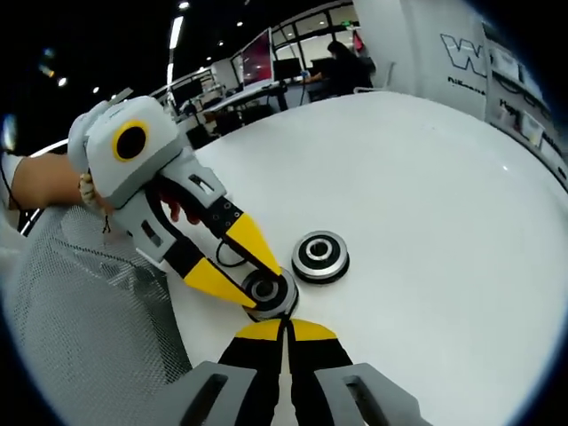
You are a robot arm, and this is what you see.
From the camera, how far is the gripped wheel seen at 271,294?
12.1 cm
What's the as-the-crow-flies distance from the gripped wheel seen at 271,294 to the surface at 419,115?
60.9 cm
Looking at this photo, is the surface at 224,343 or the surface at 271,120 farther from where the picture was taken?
the surface at 271,120
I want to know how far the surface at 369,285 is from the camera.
12.6 cm
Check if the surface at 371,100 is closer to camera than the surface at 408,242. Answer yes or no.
no
